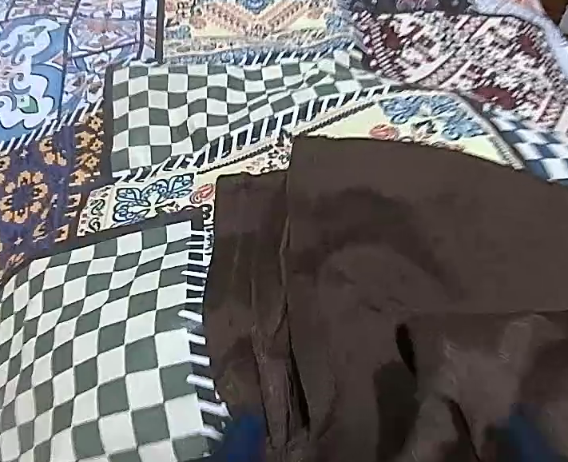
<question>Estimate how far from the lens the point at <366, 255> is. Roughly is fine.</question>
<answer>roughly 20 cm</answer>
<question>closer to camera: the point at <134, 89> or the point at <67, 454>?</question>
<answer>the point at <67, 454></answer>
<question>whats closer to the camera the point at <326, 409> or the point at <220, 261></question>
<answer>the point at <326, 409></answer>
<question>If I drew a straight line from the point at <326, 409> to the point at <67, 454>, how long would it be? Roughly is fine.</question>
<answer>roughly 11 cm</answer>
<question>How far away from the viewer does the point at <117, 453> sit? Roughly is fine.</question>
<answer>roughly 17 cm</answer>
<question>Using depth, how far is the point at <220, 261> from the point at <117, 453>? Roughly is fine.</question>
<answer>roughly 10 cm</answer>
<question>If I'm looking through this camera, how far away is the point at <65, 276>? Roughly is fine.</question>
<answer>roughly 25 cm</answer>
